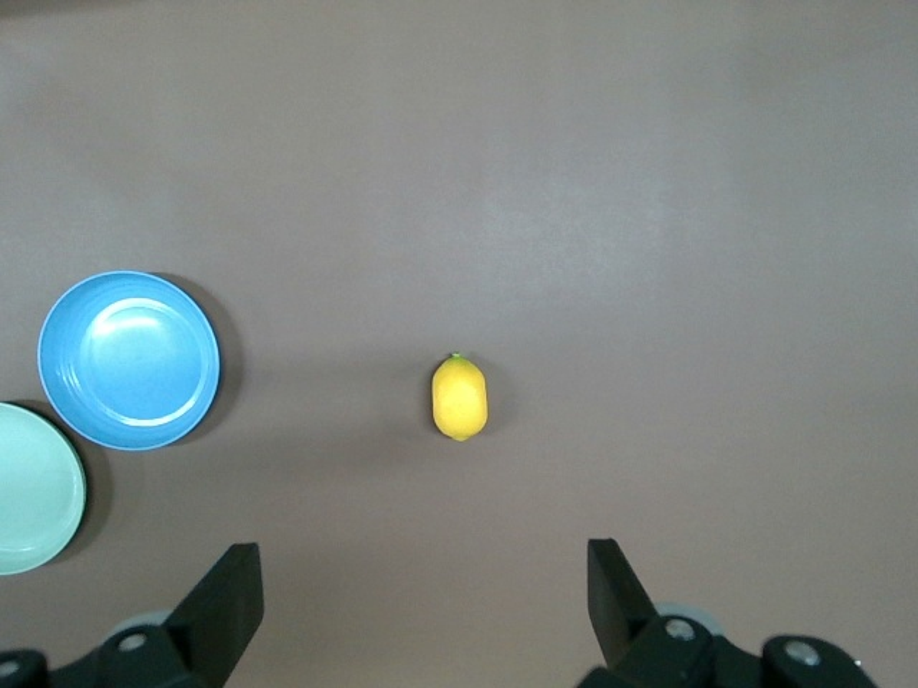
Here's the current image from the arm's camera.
### Placing ten identical items end to end, which would make the shorter row: ten of the blue plate at pixel column 129, row 357 or the yellow lemon?
the yellow lemon

### Which border of the frame, left or right, lies nearest the blue plate at pixel column 129, row 357?
left

### If you push the blue plate at pixel column 129, row 357 toward the centre of the photo, on which side of it are you, right or left?
left

### Scanned at equal distance, which of the blue plate at pixel column 129, row 357 or the yellow lemon would fill more pixels of a time-of-flight sensor's image?
the blue plate

